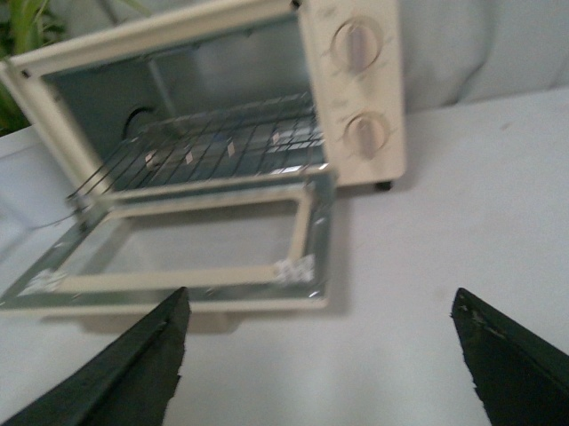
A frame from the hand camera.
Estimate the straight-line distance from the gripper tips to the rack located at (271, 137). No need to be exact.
36 centimetres
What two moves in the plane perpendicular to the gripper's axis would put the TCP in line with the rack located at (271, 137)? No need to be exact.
left by 3 centimetres and down by 6 centimetres
